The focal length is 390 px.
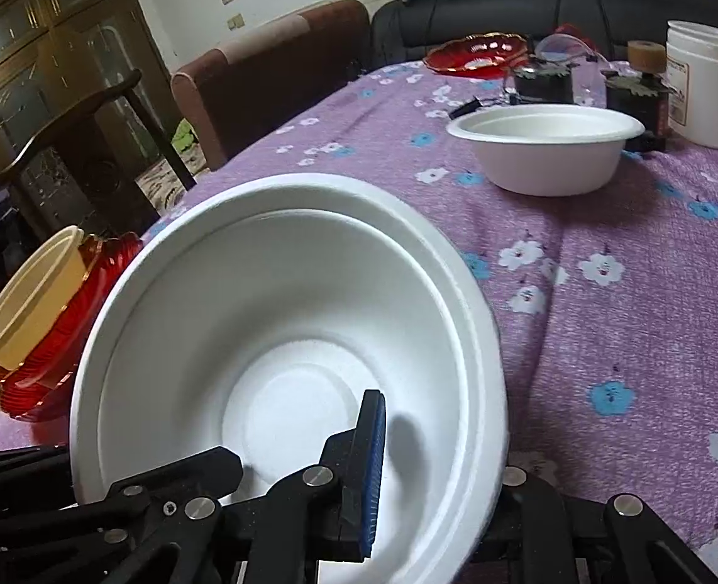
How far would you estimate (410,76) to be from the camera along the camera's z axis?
533 millimetres

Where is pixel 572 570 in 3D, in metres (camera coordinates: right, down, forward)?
(0.034, 0.046, 0.044)

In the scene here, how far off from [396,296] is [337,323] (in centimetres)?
3.3

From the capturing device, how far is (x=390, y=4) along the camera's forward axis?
1342 mm

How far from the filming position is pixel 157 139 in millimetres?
814

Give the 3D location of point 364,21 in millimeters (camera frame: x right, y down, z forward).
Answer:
(-13, -1328, 1561)

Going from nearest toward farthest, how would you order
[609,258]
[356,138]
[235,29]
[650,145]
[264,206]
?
1. [264,206]
2. [609,258]
3. [650,145]
4. [356,138]
5. [235,29]

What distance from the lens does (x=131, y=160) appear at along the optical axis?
2.71m

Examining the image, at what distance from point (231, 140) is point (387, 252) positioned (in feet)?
4.59

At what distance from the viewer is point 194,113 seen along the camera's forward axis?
122.1 centimetres

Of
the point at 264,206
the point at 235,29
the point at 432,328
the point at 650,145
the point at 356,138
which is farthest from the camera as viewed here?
the point at 235,29

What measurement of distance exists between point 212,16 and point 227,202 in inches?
115.55

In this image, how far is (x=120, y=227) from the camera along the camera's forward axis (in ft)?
2.46

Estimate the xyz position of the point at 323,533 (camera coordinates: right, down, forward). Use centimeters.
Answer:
(-0.8, 4.7, 6.5)

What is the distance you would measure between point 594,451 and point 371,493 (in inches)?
3.84

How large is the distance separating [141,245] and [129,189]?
24.34 inches

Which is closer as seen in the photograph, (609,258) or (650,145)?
(609,258)

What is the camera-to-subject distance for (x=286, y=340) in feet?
0.51

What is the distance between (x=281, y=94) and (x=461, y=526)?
62.71 inches

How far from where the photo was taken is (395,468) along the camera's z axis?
0.378 ft

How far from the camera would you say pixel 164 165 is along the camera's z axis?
7.661 feet

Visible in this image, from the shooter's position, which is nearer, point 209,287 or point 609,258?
point 209,287

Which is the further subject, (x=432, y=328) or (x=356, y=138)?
(x=356, y=138)
